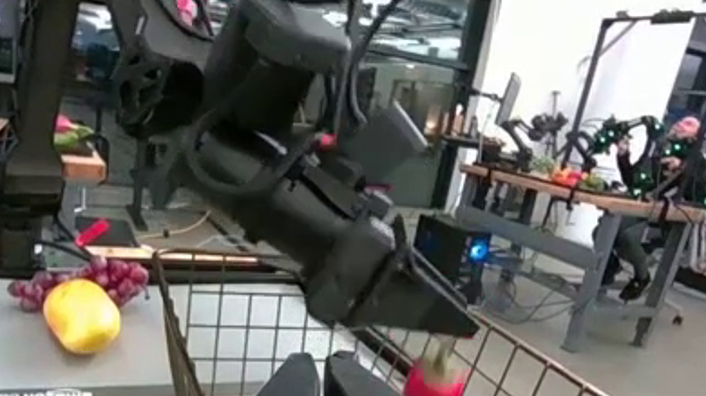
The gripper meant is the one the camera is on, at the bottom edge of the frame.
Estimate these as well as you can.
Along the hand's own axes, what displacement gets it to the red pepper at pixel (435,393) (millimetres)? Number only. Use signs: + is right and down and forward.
(86, 131, 217)
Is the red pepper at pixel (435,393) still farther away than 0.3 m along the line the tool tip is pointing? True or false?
False
